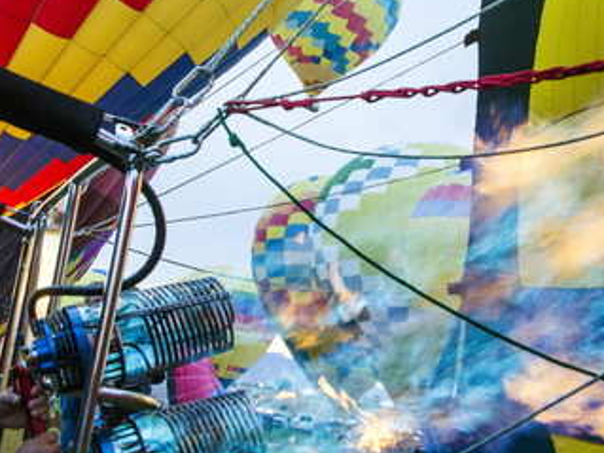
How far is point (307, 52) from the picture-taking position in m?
12.1

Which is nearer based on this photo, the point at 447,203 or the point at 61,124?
the point at 61,124

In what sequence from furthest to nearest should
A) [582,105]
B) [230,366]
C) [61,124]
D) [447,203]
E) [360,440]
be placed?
[230,366] > [447,203] > [360,440] > [582,105] > [61,124]

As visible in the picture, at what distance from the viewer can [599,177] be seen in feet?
10.5

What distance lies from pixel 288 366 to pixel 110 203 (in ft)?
11.9

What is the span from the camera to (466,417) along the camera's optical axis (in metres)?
3.73

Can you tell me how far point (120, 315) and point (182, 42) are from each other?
488 cm

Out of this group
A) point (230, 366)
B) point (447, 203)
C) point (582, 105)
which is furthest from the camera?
point (230, 366)

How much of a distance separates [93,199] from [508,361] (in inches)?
280

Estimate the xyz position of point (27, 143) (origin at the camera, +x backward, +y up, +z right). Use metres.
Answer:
(-7.22, 0.63, -2.06)

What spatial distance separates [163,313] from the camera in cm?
194

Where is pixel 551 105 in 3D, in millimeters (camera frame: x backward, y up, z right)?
(-3444, 467, 962)

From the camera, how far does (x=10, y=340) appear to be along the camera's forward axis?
9.43ft

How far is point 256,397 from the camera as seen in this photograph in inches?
82.4

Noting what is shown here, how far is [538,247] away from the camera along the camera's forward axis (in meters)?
3.40

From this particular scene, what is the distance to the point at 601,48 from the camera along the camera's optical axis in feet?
10.8

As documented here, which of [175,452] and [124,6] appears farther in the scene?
[124,6]

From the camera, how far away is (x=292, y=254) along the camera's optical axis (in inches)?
453

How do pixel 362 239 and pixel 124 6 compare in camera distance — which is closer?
pixel 124 6

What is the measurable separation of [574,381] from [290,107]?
1.99m

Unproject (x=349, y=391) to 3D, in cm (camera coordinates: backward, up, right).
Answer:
(-781, -140, 41)

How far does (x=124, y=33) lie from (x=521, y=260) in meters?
3.81

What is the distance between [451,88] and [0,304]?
37.5 feet
